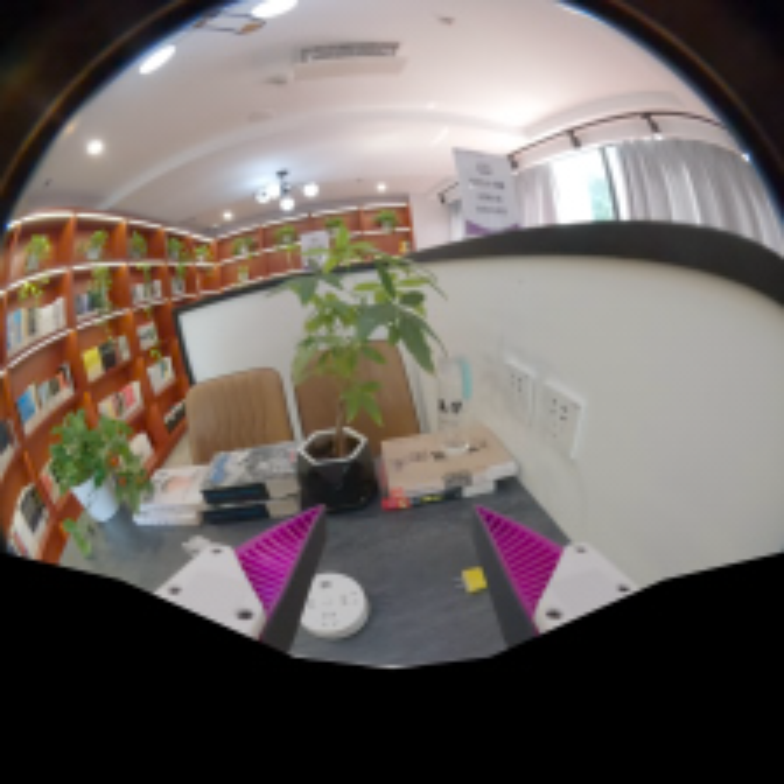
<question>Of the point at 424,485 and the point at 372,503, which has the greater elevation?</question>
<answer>point at 424,485</answer>
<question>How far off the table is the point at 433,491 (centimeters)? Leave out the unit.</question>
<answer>3</answer>
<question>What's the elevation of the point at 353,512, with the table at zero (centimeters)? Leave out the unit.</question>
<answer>0</answer>
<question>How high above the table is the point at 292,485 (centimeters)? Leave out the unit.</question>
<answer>6</answer>
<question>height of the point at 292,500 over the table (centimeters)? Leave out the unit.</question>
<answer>3</answer>
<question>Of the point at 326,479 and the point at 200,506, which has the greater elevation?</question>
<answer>point at 326,479</answer>
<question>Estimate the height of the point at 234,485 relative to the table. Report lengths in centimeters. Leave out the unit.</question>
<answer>8</answer>
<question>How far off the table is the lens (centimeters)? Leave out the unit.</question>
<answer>40</answer>
